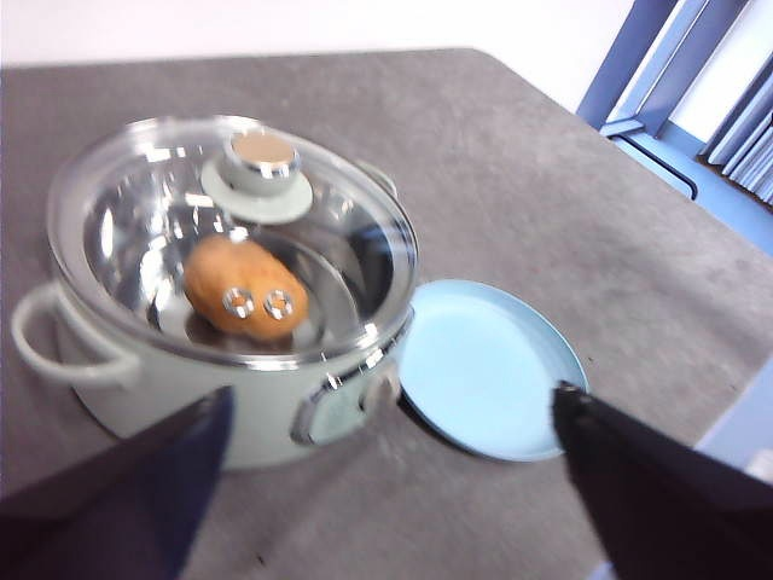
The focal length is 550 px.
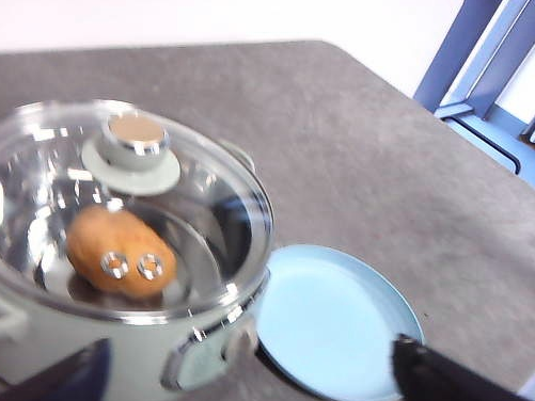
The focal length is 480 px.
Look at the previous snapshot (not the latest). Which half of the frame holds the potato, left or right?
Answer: left
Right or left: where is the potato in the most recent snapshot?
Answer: left
